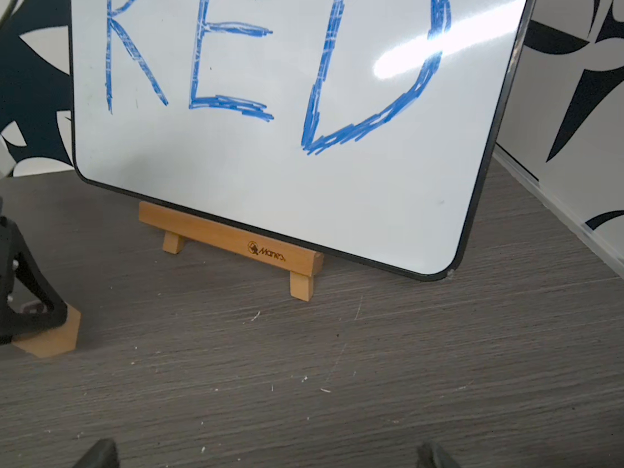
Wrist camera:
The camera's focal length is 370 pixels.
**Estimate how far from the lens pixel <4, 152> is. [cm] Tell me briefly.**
22.8 cm or so.

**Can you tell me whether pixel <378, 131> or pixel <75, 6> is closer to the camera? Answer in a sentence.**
The nearer one is pixel <378, 131>.

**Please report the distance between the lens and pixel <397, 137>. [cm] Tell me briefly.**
Somewhere near 28.2 cm.

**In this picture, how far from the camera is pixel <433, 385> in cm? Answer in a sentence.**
It's roughly 27.8 cm from the lens.

